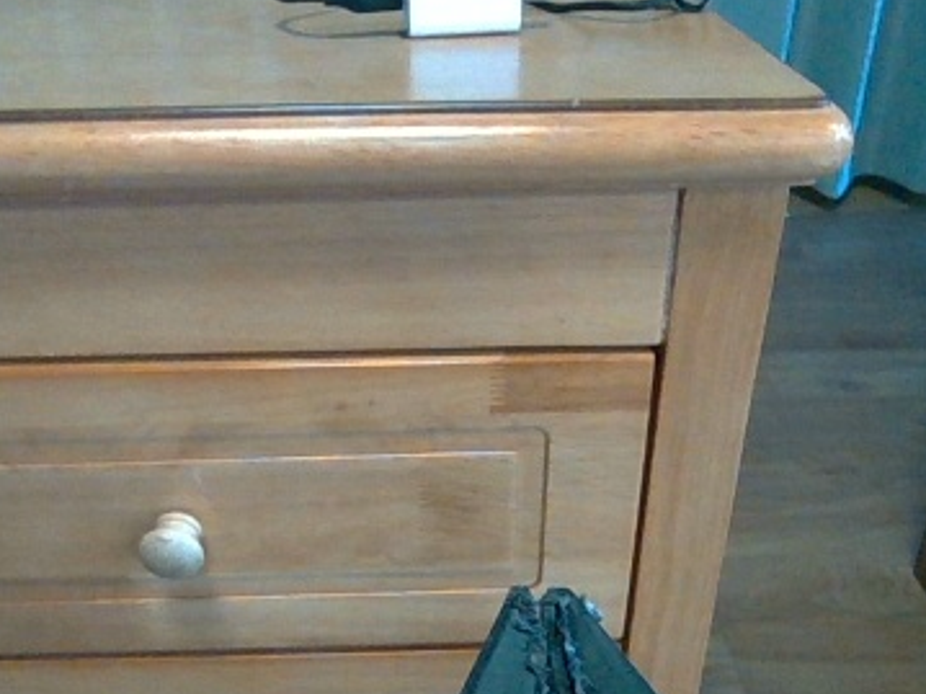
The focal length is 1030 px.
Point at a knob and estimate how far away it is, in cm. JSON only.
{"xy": [176, 550], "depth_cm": 39.8}
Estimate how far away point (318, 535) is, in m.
0.420
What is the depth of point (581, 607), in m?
0.094
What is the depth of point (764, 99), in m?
0.342
